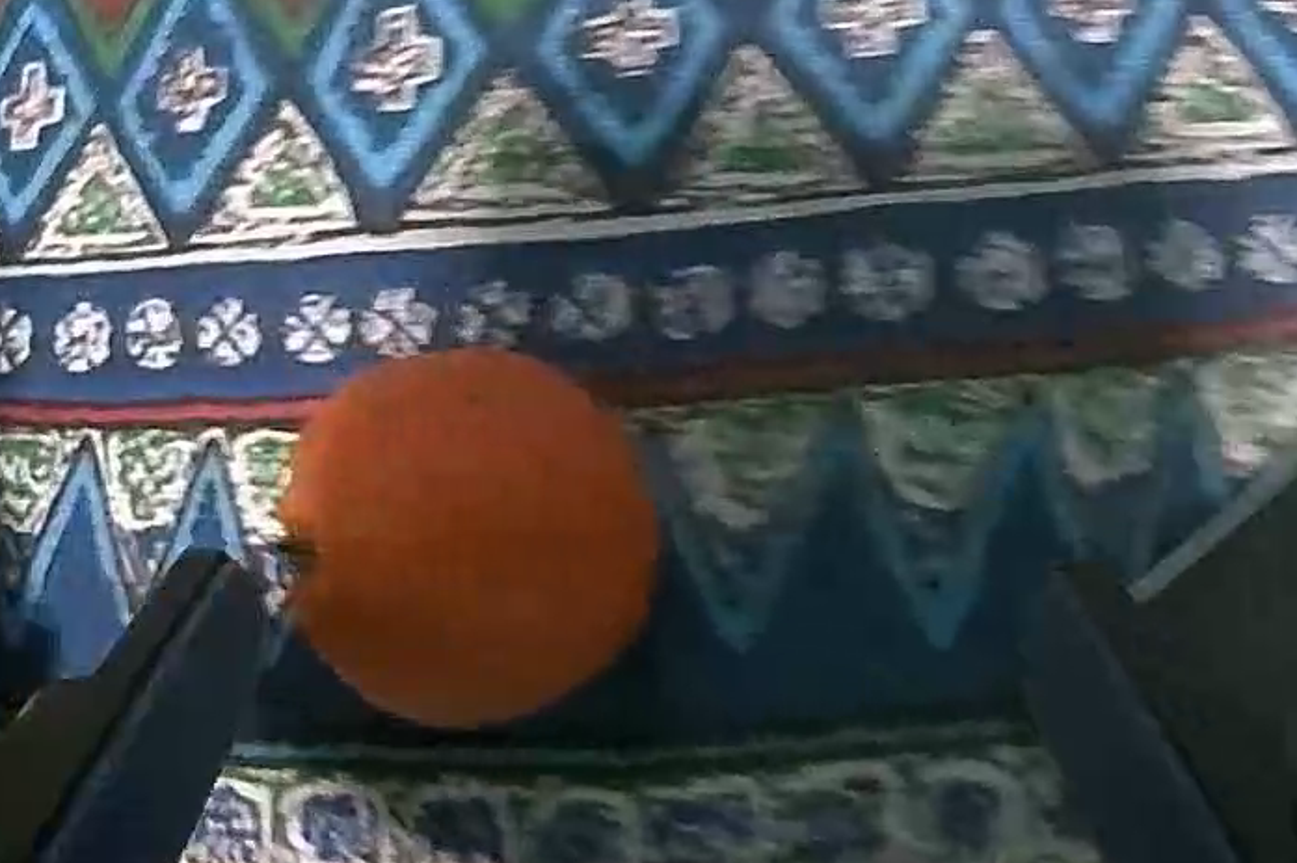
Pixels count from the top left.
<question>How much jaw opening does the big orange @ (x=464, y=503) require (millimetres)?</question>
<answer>41</answer>
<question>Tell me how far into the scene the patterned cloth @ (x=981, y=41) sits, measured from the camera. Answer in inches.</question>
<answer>6.5</answer>
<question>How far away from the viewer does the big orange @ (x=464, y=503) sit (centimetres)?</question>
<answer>12.2</answer>
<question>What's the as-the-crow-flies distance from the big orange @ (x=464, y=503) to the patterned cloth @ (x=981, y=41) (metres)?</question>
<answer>0.101</answer>
